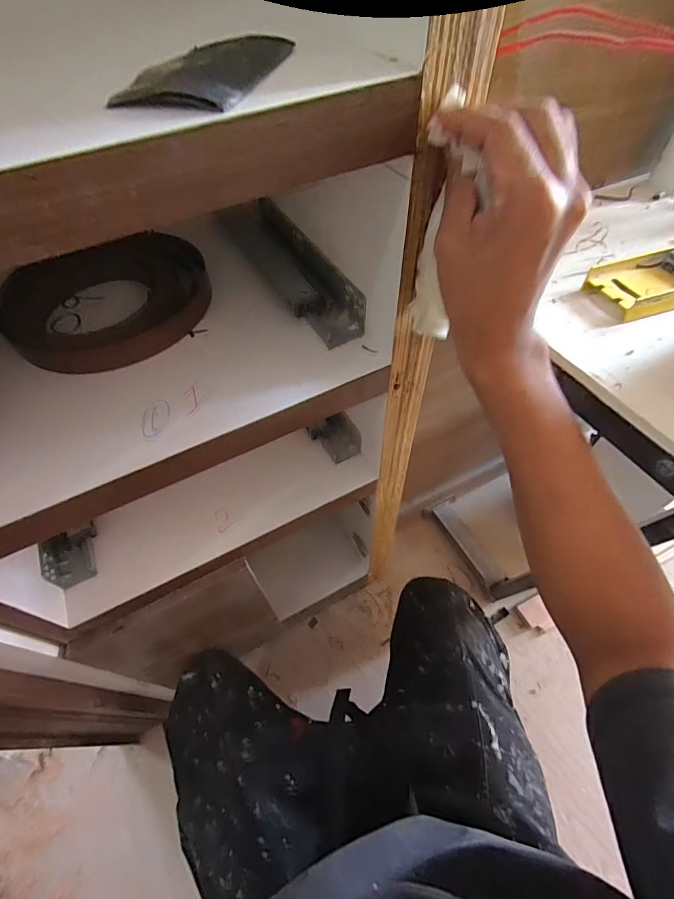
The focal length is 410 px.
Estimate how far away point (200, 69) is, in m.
0.228
